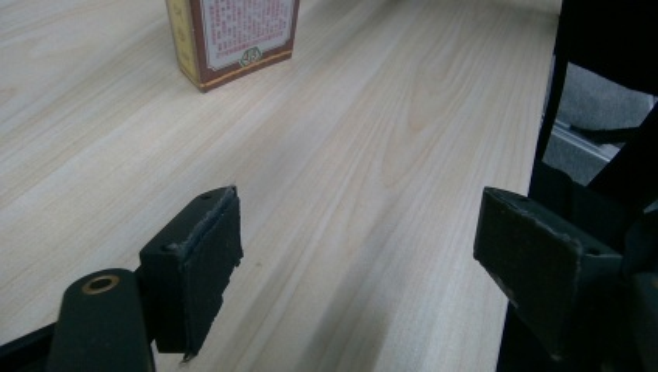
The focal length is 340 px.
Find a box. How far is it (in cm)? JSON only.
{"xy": [233, 34], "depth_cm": 16.2}
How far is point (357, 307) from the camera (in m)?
0.13
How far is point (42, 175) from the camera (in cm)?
13.5
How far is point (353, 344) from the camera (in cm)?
12.3
